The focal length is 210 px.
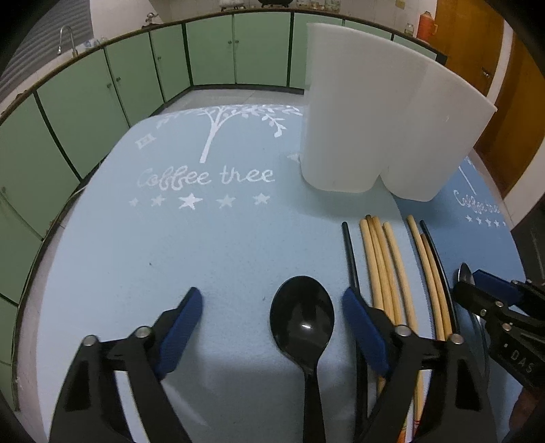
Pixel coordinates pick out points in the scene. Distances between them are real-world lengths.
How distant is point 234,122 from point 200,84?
1956mm

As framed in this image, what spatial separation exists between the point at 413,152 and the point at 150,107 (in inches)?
67.80

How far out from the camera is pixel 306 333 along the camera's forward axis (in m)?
0.094

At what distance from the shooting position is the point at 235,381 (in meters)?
0.091

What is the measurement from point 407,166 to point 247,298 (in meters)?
0.157

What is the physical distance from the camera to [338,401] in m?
0.084

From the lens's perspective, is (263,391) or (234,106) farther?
(234,106)

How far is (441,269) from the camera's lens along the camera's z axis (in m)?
0.124

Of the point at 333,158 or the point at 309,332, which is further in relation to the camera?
the point at 333,158

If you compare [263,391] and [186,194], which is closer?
[263,391]

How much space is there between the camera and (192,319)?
9.6 cm

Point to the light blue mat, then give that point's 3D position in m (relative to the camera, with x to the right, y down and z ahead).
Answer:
(204,239), at (-0.046, 0.005, 0.137)

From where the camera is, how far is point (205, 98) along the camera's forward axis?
1.430 m

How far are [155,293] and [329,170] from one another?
148 millimetres

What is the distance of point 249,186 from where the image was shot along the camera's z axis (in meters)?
0.163

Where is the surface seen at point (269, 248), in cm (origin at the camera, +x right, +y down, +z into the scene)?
(-0.2, 1.1, 13.5)

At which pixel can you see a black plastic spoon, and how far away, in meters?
(302,324), 0.095 meters

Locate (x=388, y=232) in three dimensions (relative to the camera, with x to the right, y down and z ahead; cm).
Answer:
(8.7, 0.1, 14.0)

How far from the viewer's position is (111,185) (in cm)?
16.6
